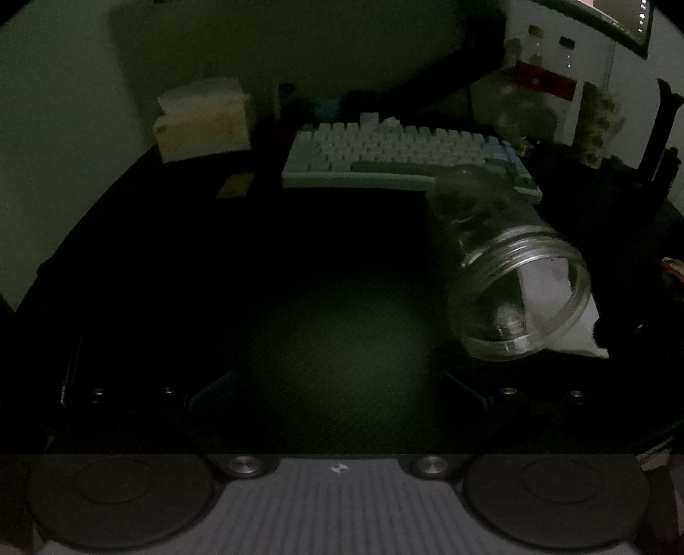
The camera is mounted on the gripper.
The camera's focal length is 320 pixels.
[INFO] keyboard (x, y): (402, 158)
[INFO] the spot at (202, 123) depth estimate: 35 centimetres.
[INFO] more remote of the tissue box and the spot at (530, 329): The tissue box.
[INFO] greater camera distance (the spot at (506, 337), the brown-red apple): No brown-red apple in this image.
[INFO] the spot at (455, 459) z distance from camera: 6 centimetres.
